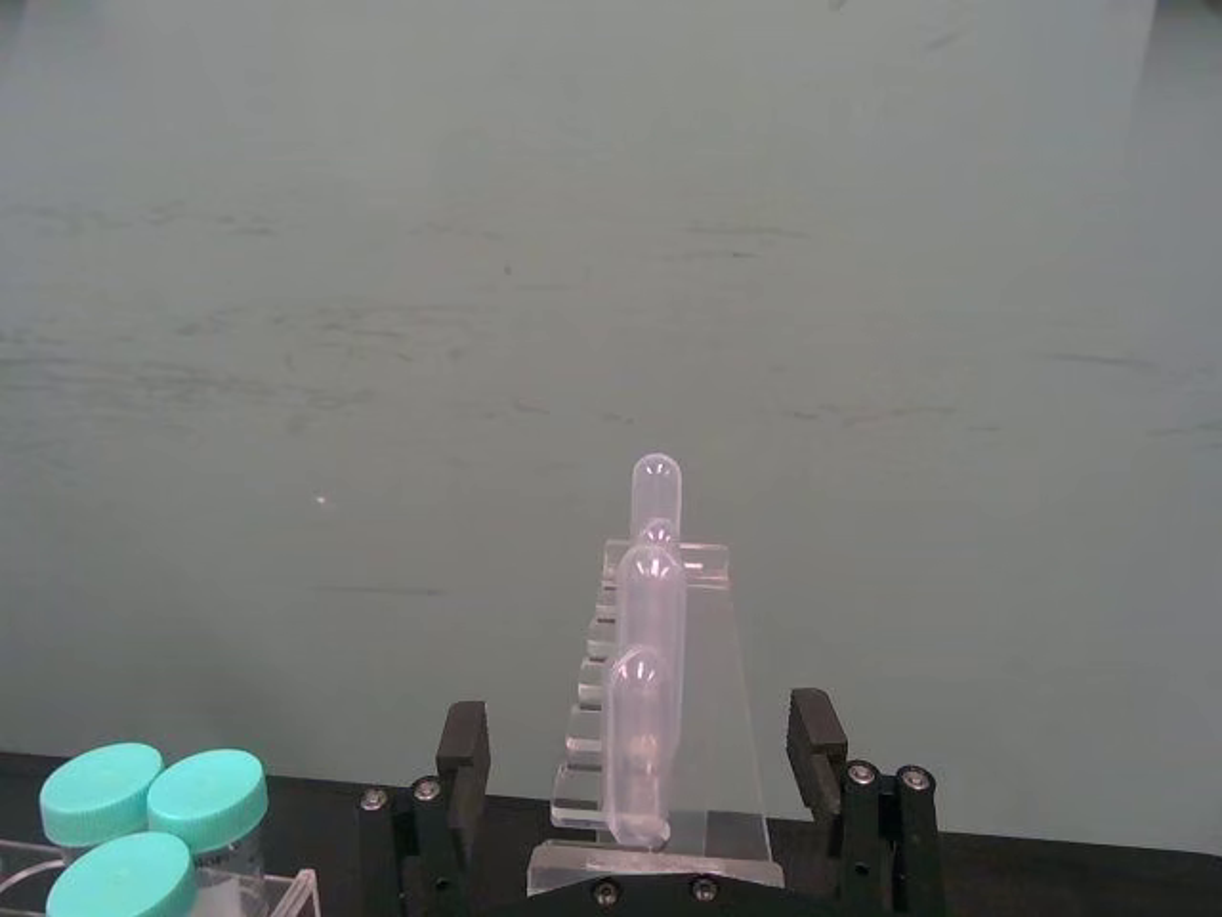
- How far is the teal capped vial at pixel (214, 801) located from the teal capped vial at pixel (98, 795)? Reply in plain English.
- From the teal capped vial at pixel (214, 801) to the teal capped vial at pixel (98, 795) it is 3.9 centimeters.
